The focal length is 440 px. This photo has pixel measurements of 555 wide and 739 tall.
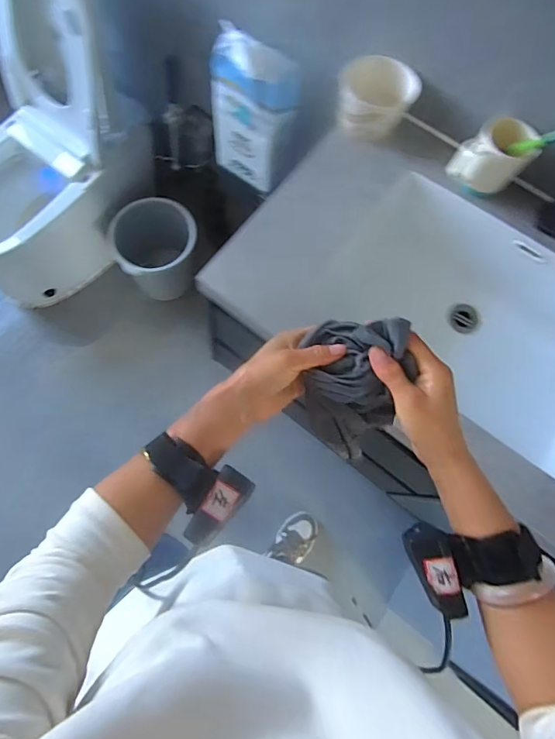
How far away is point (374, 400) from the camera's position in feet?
1.323

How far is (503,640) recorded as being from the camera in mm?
390

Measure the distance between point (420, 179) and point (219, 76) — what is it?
17.65 inches

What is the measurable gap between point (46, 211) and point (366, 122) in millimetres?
889

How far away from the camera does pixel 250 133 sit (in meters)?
0.911

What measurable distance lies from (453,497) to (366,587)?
47.59 inches

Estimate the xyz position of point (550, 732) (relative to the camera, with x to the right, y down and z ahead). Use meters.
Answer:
(0.181, 0.240, 0.342)

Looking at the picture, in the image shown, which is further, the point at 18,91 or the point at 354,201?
the point at 18,91

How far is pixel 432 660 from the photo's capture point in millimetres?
1288

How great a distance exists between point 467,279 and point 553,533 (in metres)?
0.431

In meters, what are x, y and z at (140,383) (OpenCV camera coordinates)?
(-0.483, 0.036, 1.516)

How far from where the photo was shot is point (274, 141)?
905 mm

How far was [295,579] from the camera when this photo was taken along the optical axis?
0.494 meters

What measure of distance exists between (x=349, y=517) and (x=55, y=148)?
1.489m

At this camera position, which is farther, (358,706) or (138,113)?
(138,113)

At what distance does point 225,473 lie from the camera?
0.400 m

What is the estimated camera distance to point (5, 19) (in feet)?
3.118

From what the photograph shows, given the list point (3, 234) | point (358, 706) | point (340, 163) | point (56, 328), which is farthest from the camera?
point (56, 328)

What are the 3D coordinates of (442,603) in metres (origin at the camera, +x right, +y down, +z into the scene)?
(0.132, 0.187, 0.398)

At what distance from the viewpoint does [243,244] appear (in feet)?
2.243

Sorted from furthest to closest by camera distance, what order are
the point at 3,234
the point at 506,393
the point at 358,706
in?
the point at 3,234, the point at 506,393, the point at 358,706

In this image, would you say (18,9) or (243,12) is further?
(243,12)

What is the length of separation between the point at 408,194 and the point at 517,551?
61.6cm
